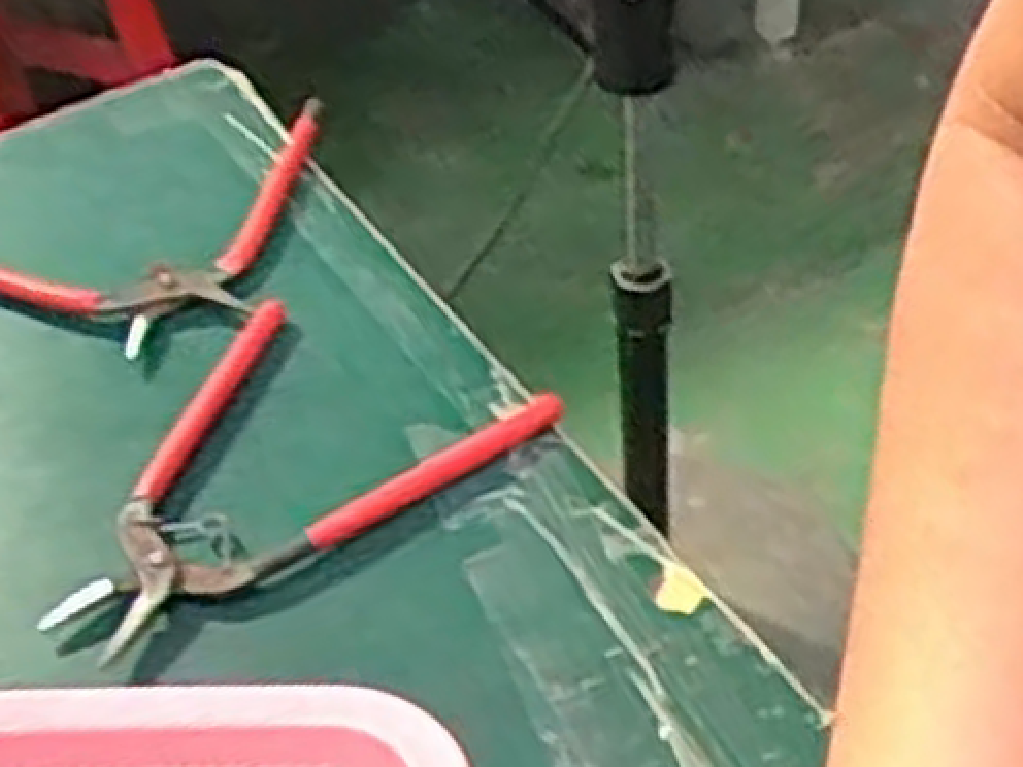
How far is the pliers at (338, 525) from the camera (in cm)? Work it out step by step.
Edge pixels: (100, 657), (563, 403)
Physical size across the line of sight ≈ 16.3 cm
Size in pixels = √((563 − 100)² + (657 − 403)²) = 528 px
Focal length ≈ 1590 px
Distance = focal length × physical size / size in pixels = 1590 × 16.3 / 528 = 49.1 cm
